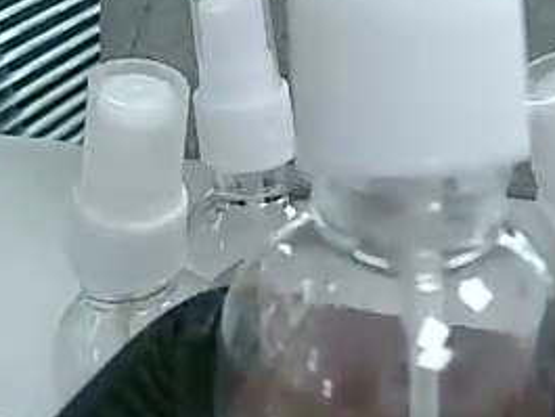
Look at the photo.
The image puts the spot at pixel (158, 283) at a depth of 18.7 centimeters.
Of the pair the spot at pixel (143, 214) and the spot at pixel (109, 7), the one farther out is the spot at pixel (109, 7).
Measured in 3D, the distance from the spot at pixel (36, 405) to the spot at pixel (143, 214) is 19.3 centimeters.
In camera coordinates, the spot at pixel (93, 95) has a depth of 17.1 centimeters.
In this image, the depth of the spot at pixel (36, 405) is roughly 34.8 centimeters.
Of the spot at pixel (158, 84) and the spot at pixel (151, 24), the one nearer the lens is the spot at pixel (158, 84).
